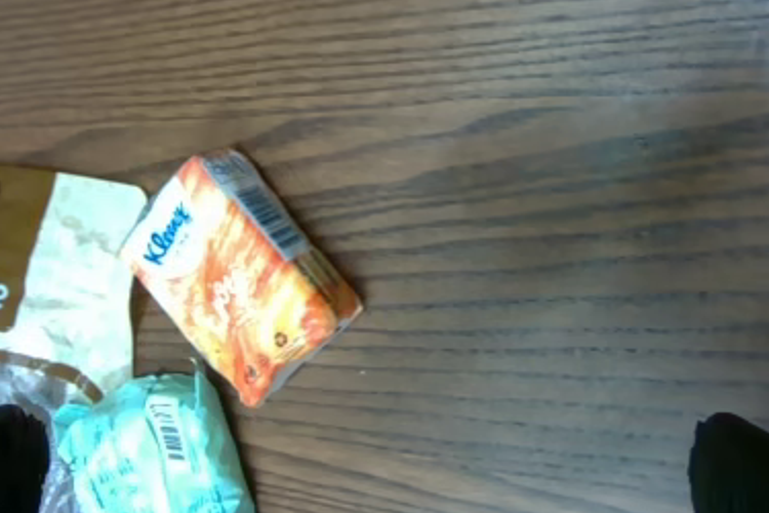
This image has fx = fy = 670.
Jaw opening for the orange Kleenex pack at (247, 273)?
Answer: Approximately 7.4 centimeters.
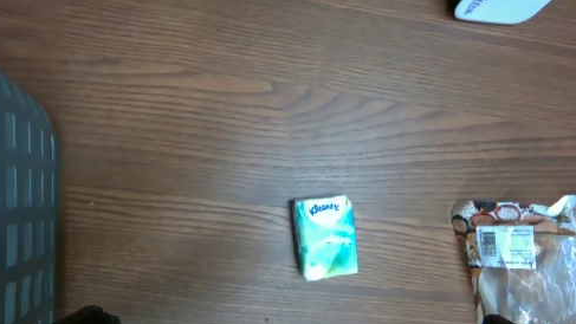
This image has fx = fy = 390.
Jaw opening for the white barcode label at (506, 246)?
Answer: Approximately 5.9 centimeters.
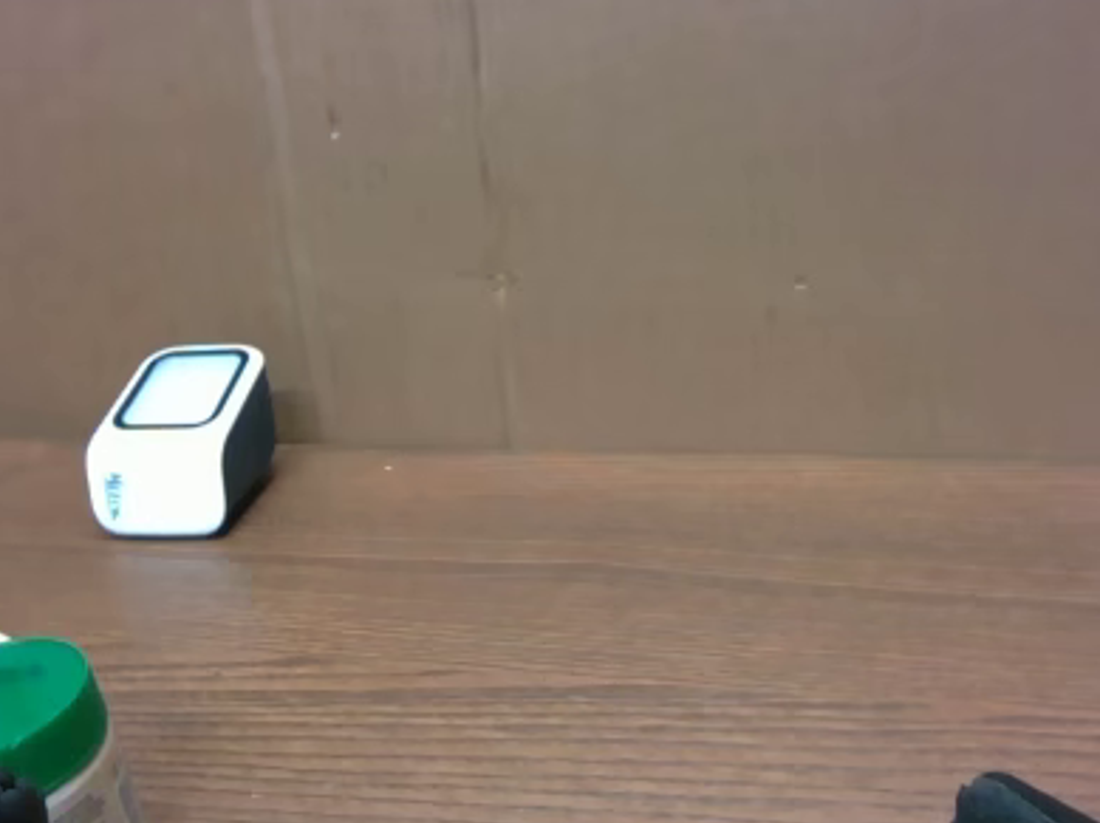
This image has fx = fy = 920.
Jaw opening for the white barcode scanner at (179, 442)?
Answer: Approximately 11.6 centimeters.
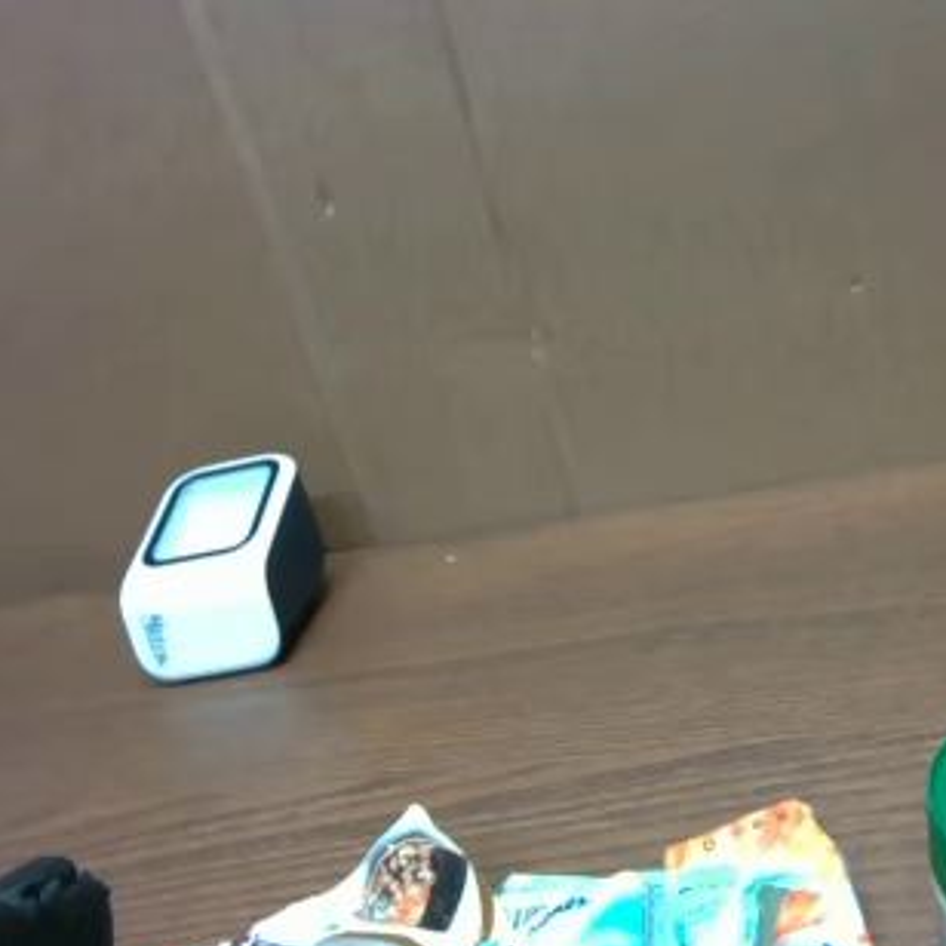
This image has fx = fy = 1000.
Jaw opening for the scanner at (222, 563)?
Answer: Approximately 11.9 centimeters.
